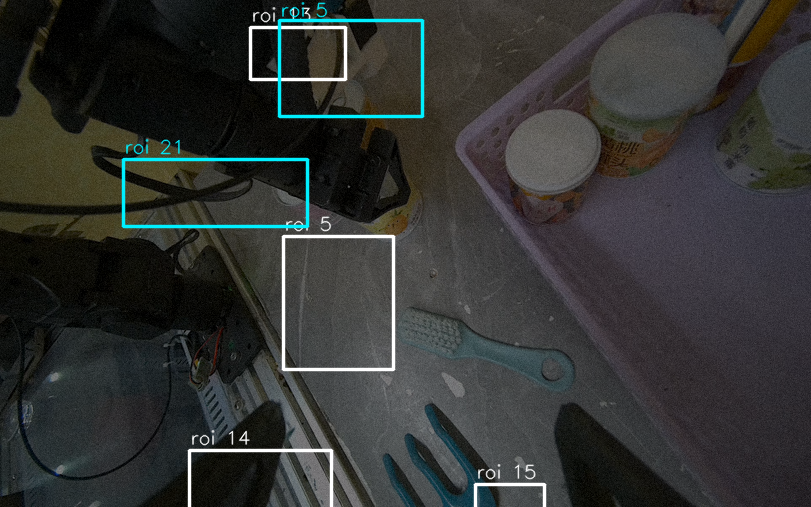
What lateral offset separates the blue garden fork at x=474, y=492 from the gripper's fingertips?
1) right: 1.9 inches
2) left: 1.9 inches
1)
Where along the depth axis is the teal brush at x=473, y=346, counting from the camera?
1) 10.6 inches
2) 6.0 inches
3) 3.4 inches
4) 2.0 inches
1)
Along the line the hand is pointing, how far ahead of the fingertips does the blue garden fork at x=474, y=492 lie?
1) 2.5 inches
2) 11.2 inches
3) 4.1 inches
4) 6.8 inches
1)
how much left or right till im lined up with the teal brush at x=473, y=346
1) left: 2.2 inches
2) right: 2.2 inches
2)
